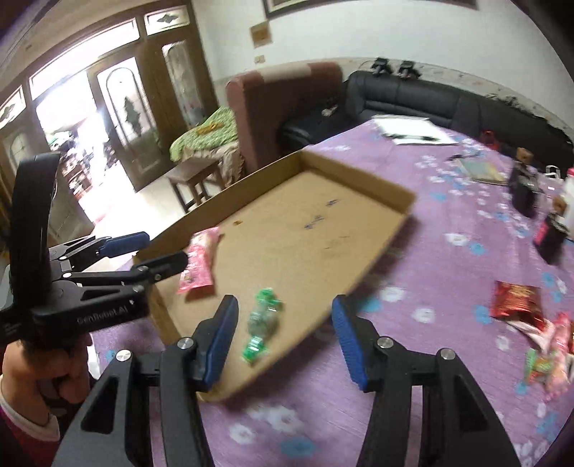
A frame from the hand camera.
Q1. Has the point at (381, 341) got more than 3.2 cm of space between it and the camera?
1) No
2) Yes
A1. 2) Yes

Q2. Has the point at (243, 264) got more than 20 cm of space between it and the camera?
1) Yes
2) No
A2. 1) Yes

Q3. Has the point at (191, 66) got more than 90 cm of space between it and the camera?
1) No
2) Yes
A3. 2) Yes

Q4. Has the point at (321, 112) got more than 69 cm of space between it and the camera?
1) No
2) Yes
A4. 2) Yes

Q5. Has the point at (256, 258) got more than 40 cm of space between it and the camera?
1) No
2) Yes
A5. 1) No

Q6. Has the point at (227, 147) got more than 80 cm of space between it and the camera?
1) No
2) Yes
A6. 2) Yes

